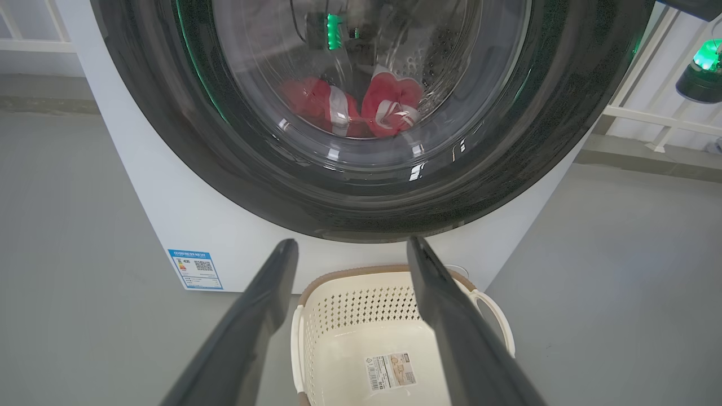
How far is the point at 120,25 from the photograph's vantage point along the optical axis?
21.0 centimetres

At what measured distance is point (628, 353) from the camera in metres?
0.506

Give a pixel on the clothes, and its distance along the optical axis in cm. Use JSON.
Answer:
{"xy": [389, 107], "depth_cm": 39.2}

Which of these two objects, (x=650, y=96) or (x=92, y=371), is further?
(x=650, y=96)

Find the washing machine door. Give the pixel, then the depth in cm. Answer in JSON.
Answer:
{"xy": [169, 112], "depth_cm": 26.5}

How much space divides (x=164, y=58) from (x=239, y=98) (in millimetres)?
72

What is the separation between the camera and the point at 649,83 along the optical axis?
1.032m

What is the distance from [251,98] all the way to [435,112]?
8.98 inches

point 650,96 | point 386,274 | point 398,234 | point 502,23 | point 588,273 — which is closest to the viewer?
point 502,23

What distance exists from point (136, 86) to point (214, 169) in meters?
0.102

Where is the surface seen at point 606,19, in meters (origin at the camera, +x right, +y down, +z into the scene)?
(0.210, -0.153, 0.220)

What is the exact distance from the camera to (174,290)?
0.506m

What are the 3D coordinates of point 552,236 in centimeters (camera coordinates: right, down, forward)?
(54.0, 10.9, 76.1)

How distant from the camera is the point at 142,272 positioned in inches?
20.73

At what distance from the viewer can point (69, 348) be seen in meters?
0.405

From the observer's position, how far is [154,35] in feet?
0.768

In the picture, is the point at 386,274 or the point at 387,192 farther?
the point at 386,274

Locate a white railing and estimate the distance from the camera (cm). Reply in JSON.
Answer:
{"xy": [638, 112], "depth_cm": 108.9}

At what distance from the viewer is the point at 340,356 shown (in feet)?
1.477

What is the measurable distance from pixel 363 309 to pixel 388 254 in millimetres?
115
